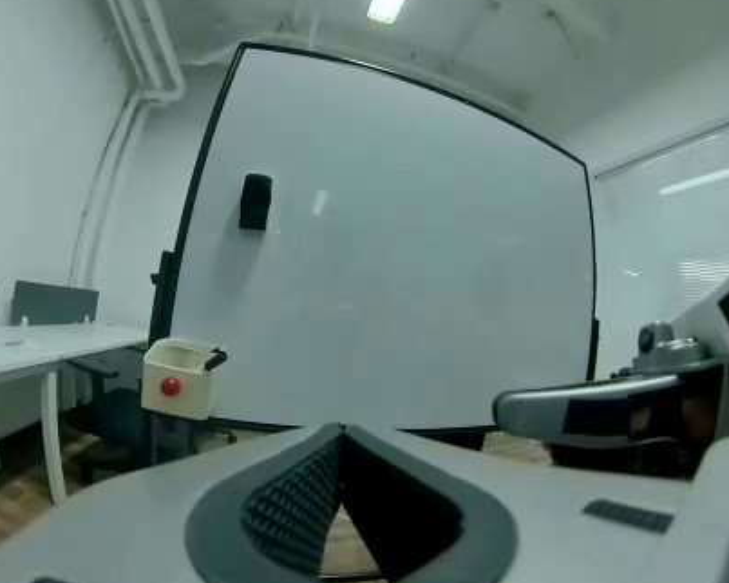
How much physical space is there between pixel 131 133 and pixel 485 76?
348.6cm

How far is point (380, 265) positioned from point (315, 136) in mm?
320

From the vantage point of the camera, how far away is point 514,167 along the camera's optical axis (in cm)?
71.3

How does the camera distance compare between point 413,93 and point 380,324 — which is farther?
point 413,93

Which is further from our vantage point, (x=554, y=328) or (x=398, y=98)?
(x=554, y=328)

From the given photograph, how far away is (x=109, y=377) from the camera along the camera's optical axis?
2.600 ft

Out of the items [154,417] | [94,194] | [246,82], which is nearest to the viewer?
[154,417]

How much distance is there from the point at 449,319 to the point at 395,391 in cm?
20.2

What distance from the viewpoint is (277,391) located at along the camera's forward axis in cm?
49.7

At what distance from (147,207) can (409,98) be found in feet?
7.227

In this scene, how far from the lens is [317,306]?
0.529 metres

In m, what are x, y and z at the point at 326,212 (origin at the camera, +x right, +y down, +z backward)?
(-0.077, -0.162, -0.544)

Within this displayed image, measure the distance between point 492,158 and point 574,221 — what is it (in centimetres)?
36.9

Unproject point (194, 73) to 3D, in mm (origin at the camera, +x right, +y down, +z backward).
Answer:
(-1563, -2094, -1883)

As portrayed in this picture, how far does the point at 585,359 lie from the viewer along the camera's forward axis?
2.490 feet

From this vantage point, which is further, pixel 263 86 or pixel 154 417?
pixel 263 86

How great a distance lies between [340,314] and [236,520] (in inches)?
19.68

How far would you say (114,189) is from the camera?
1.628 meters

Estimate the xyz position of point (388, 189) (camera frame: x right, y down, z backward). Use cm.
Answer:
(5.4, -22.7, -58.8)

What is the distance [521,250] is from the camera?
693 mm

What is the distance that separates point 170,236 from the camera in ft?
5.985

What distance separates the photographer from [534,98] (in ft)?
8.147

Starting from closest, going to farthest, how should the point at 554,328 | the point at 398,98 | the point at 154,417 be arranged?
the point at 154,417, the point at 398,98, the point at 554,328
